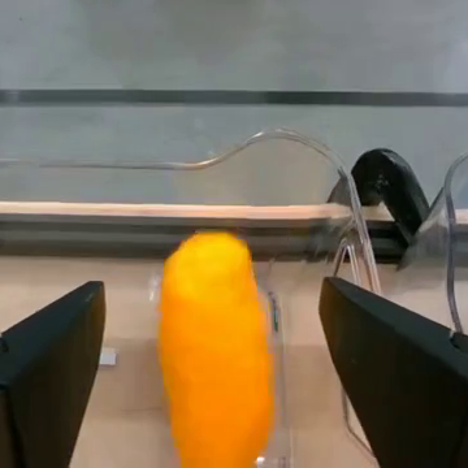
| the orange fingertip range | 8.4cm |
